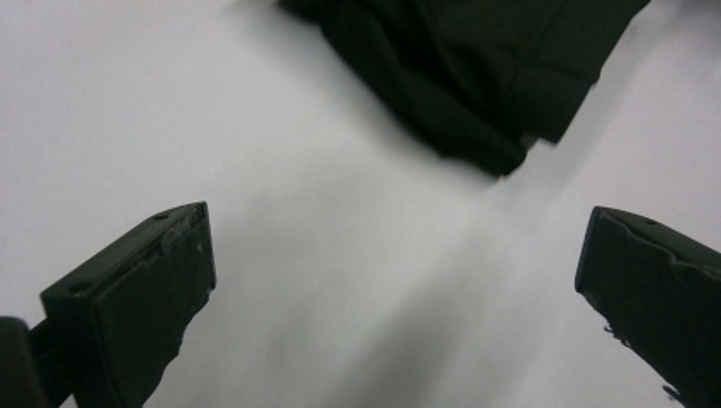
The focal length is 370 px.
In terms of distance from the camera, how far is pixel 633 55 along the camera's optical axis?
0.22 meters

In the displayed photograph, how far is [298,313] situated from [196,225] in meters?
0.06

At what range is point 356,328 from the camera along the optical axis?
12.8cm

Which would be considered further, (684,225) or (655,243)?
(684,225)

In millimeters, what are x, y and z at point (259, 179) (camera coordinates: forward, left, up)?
(152, 42, 10)

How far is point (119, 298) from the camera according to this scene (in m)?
0.06

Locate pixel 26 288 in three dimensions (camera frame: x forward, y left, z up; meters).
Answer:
(0.123, 0.112, -0.028)

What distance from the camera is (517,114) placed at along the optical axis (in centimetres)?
14.9

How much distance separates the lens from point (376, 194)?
155 millimetres

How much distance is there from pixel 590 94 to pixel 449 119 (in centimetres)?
10.0

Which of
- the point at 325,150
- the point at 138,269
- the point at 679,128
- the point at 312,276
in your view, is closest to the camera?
the point at 138,269

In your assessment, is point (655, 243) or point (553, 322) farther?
point (553, 322)

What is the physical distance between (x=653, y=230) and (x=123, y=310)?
0.10 meters

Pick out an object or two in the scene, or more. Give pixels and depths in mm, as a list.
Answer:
- cloth (475, 77): 154 mm

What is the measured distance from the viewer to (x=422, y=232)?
0.15m

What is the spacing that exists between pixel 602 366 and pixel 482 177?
8.4cm

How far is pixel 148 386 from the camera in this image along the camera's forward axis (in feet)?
0.22

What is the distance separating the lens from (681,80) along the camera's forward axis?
213 millimetres
